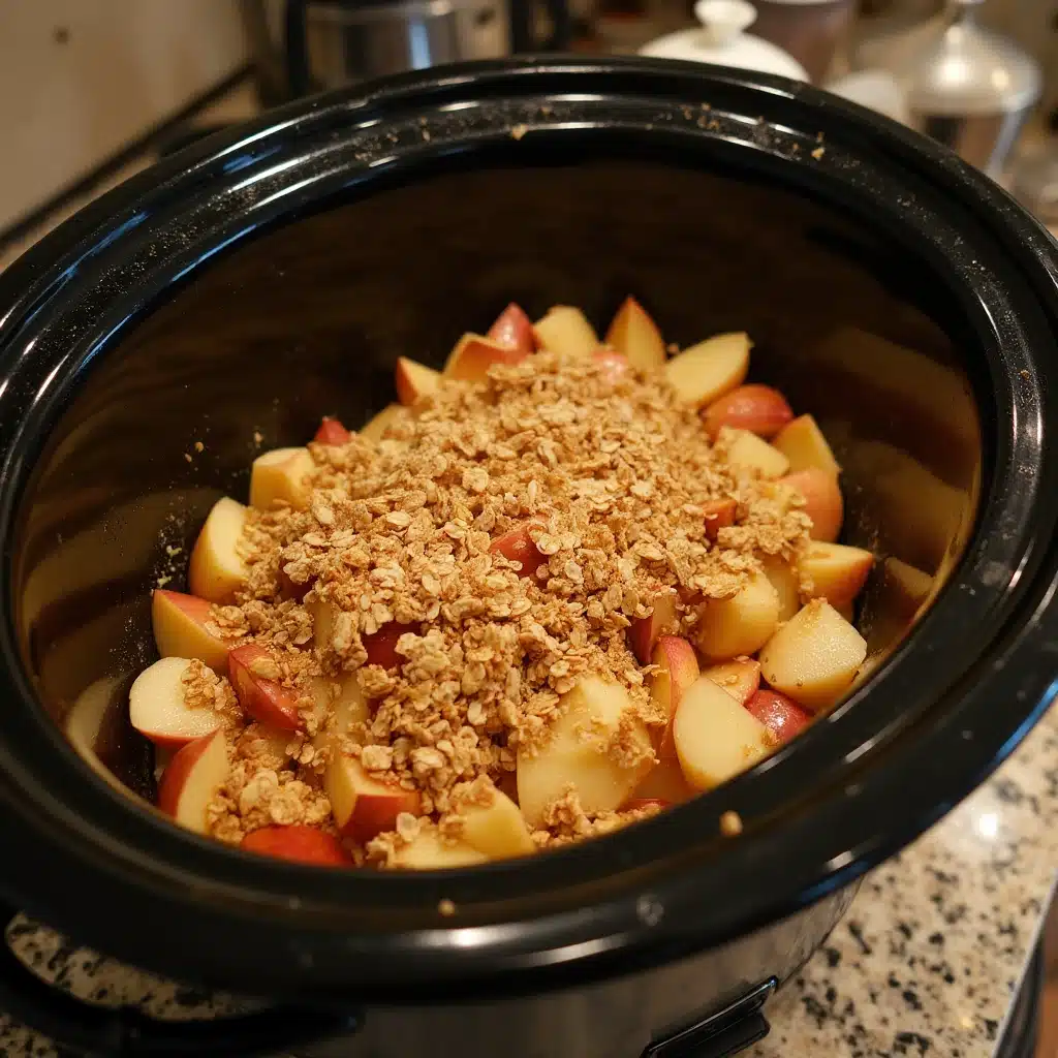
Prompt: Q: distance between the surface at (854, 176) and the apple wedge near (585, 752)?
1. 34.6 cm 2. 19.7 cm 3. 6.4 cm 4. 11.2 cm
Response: 2

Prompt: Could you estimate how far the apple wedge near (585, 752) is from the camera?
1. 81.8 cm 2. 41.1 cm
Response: 2

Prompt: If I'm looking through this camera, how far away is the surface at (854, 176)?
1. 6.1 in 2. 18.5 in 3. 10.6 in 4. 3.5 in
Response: 2

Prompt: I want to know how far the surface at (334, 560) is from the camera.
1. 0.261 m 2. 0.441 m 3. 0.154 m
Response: 2

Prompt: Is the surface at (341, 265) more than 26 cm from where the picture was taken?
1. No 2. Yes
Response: 2

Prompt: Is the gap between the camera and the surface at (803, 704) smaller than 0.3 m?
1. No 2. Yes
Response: 1

